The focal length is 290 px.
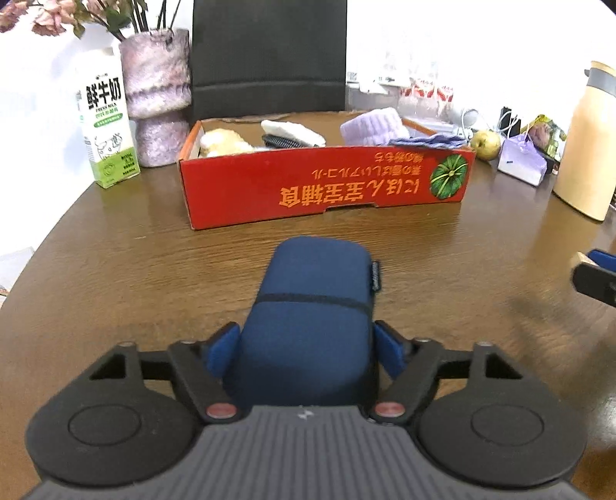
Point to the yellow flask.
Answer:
(588, 142)

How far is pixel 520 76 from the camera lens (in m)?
0.555

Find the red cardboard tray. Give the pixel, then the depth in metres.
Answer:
(323,189), 0.268 metres

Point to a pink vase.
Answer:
(158, 97)

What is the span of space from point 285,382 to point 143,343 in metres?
0.105

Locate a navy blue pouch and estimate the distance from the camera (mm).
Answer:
[313,307], 143 mm

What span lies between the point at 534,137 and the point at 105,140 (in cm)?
104.4

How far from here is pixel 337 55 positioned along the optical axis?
38.8 centimetres

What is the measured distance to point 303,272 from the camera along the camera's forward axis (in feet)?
0.537

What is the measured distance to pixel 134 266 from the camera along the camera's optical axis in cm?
21.9

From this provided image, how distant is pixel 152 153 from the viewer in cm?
41.5

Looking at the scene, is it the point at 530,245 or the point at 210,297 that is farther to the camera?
the point at 530,245

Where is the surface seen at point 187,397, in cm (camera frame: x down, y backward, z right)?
(3.8, -6.7, -3.2)

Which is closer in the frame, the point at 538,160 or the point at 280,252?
the point at 280,252

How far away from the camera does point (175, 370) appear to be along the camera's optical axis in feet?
0.251

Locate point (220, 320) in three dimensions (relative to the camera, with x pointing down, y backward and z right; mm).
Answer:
(41, -177, -56)

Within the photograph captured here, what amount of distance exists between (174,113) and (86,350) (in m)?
0.396

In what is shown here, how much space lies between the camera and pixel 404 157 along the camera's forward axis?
0.876 feet

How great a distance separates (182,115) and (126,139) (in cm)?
10.4

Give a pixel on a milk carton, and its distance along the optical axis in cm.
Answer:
(109,127), 33.3 cm

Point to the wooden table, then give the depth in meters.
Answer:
[135,268], 0.216 meters

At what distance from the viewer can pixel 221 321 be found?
0.176 metres

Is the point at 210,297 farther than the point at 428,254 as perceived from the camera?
No
